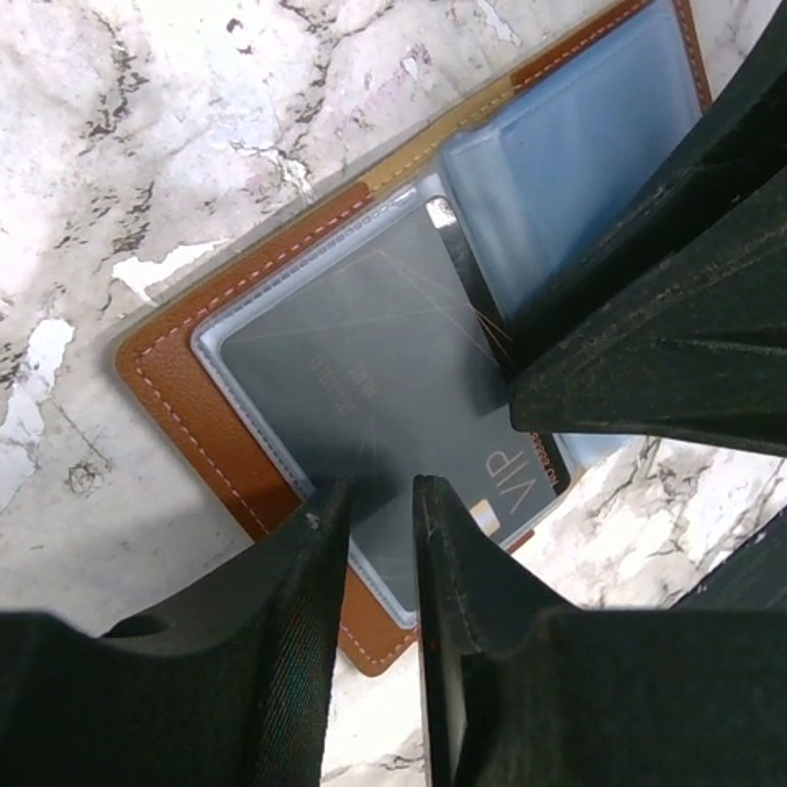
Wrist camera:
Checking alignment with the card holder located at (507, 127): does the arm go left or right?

Right

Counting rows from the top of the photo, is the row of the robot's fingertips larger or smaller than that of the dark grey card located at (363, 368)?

Larger

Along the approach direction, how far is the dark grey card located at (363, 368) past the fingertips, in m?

0.019 m

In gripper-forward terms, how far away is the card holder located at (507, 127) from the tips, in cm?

5.6 cm

